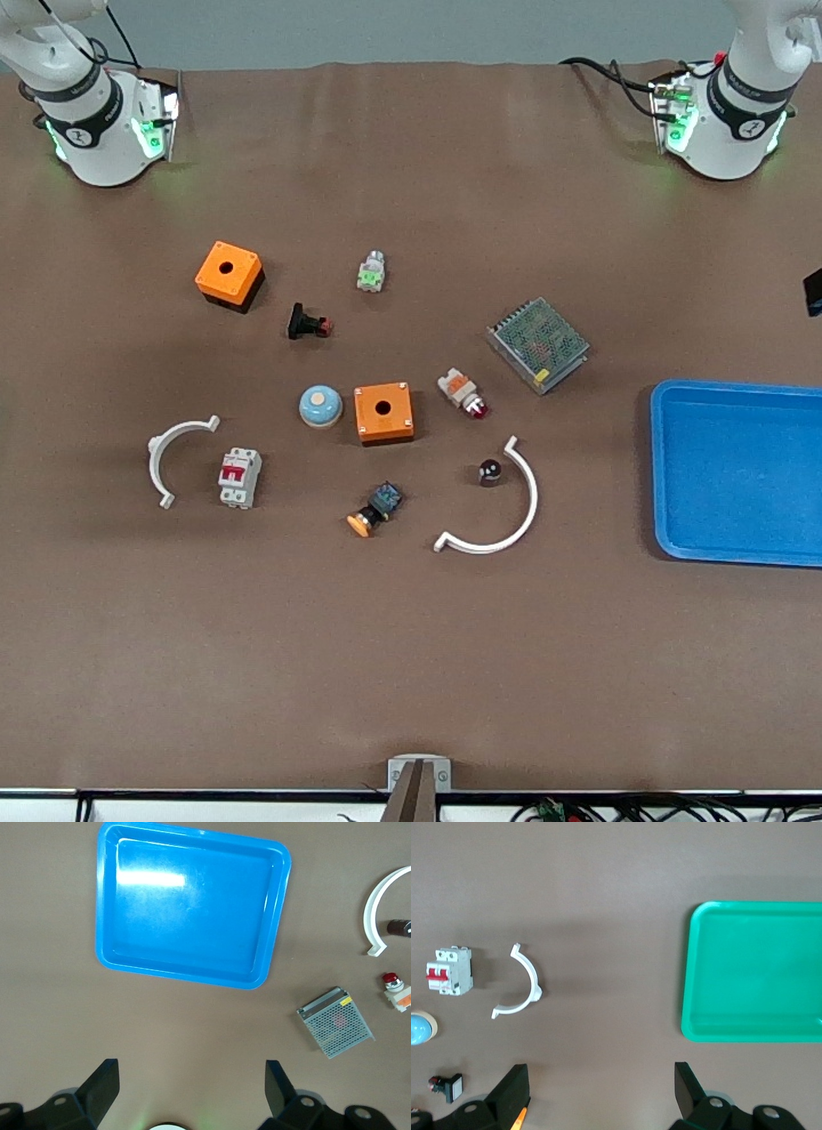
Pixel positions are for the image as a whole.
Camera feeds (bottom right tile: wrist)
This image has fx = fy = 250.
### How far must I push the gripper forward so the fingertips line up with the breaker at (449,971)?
24.2 centimetres.

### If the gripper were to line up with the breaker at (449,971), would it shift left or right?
Left.

